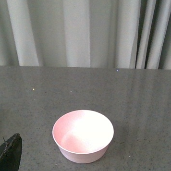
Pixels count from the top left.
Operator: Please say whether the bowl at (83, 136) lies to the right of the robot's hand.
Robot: No.
